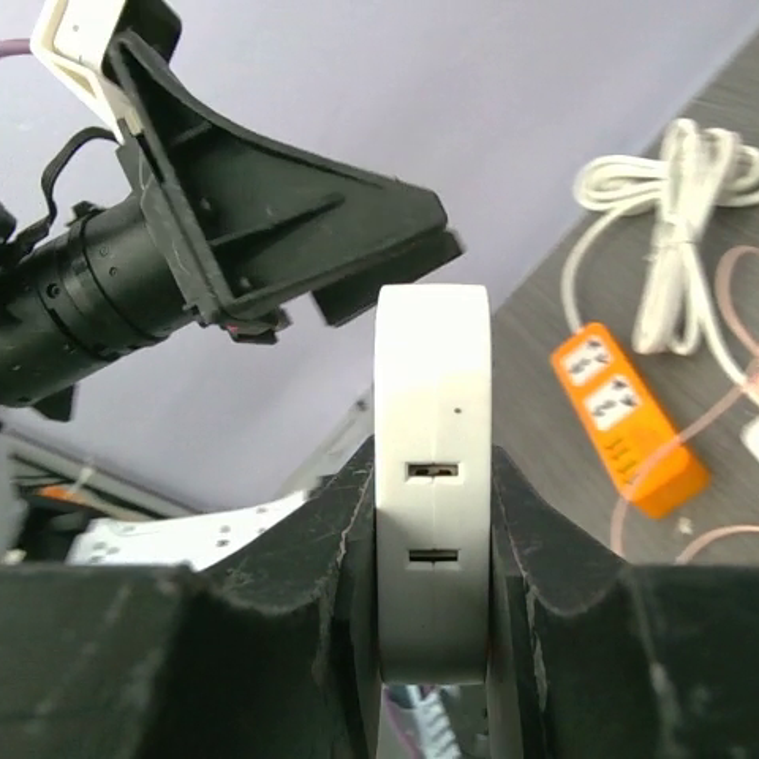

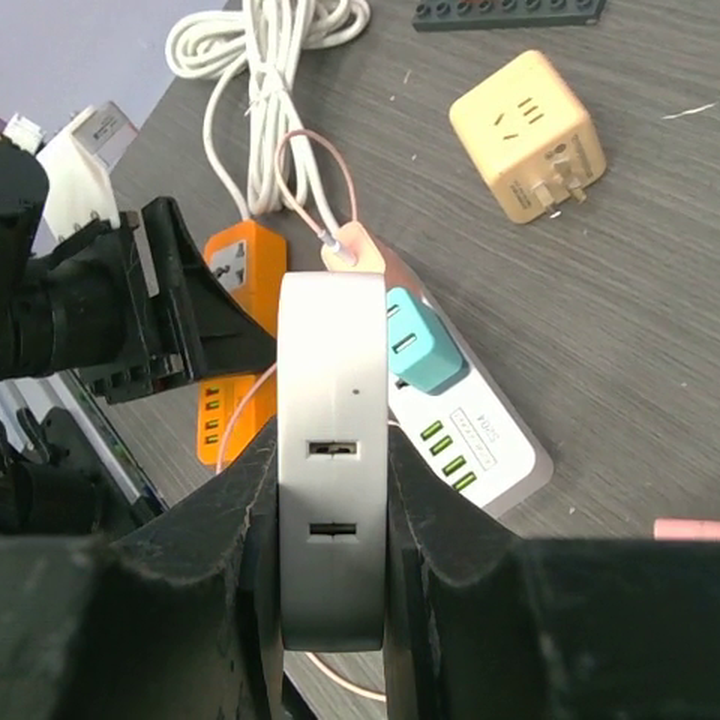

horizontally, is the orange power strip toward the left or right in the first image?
Right

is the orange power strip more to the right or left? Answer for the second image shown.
Left

